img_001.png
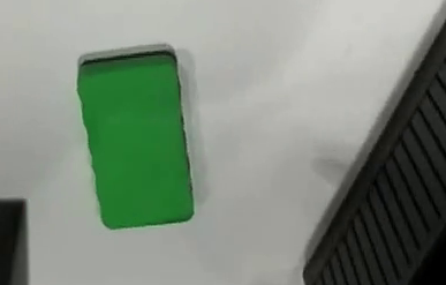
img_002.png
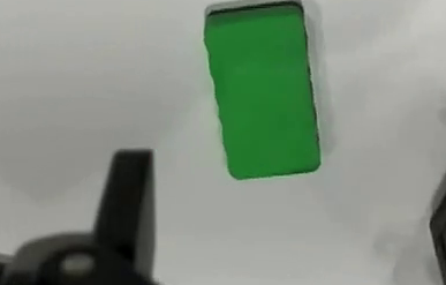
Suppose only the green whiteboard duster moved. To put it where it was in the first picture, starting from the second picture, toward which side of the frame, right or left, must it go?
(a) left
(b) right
a

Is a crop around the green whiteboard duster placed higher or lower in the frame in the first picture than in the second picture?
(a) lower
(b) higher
a

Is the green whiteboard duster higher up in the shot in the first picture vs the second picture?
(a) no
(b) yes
a

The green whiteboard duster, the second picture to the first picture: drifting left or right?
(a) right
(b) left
b

